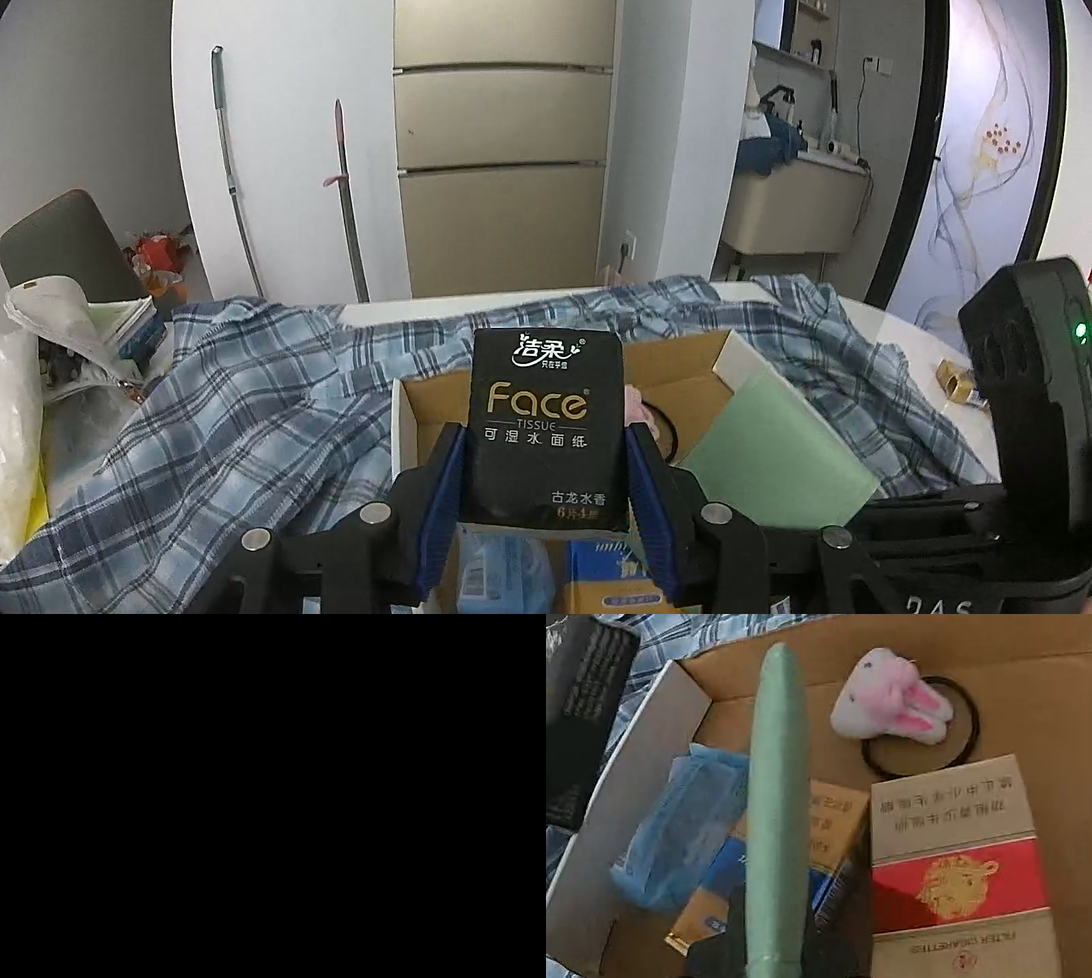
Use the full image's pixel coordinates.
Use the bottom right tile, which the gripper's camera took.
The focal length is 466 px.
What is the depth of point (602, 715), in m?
0.131
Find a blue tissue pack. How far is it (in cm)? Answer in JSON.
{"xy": [682, 827], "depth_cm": 20.0}
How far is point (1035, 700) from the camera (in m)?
0.175
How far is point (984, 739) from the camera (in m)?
0.179
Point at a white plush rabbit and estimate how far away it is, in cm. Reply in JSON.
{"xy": [887, 702], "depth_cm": 18.5}
